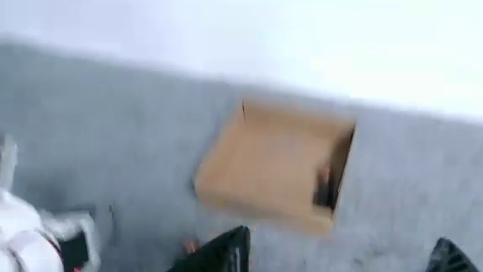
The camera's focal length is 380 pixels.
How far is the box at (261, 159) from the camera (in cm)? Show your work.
Physical size: about 15.6 cm
Opposite edges: (212, 148), (342, 178)
Size in pixels = sqrt((342 - 212)^2 + (178 - 148)^2) = 133 px
Distance from the camera = focal length * physical size / size in pixels = 380 * 15.6 / 133 = 44.6 cm
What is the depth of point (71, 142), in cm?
49.4
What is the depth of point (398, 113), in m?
0.514
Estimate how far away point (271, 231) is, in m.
0.404
